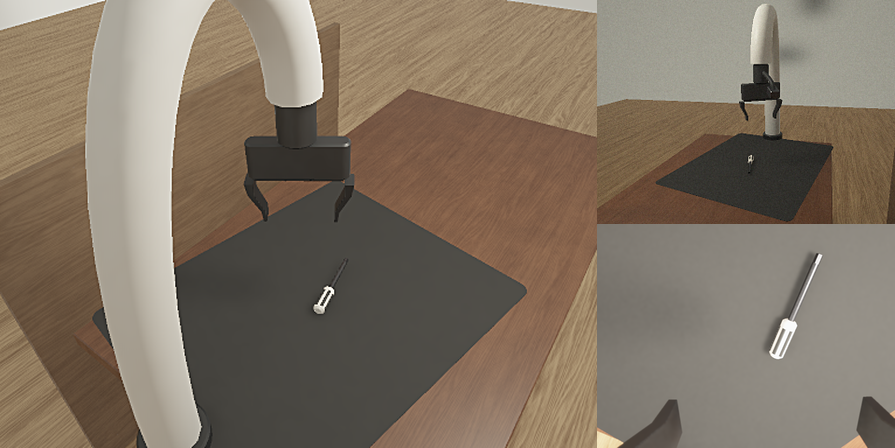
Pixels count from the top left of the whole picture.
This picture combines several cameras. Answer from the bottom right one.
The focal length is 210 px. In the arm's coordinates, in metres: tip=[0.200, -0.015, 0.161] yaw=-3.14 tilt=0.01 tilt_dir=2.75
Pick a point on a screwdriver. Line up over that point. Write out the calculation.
Screwdriver: at (789, 323)
Spot straight below the gripper: (755, 323)
Gap right in the image ≈ 0.039 m
Gap up in the image ≈ 0.005 m
Image right, in the arm's axes = (cos(yaw), sin(yaw)) = (cos(-3.14), sin(-3.14)) = (-1.000, -0.002)
Image up, in the arm's axes = (-sin(yaw), cos(yaw)) = (0.002, -1.000)
Move = gap right × image right + gap up × image up = 0.039 × (-1.000, -0.002) + 0.005 × (0.002, -1.000) = (-0.039, -0.005) m
Target = tip + move = (0.200, -0.015) + (-0.039, -0.005) = (0.161, -0.020) m
Distance to move = √((-0.039)² + (-0.005)²) = 0.039 m
Lined up to begin with (within 0.02 m)? 0.039 ≥ 0.02, so no
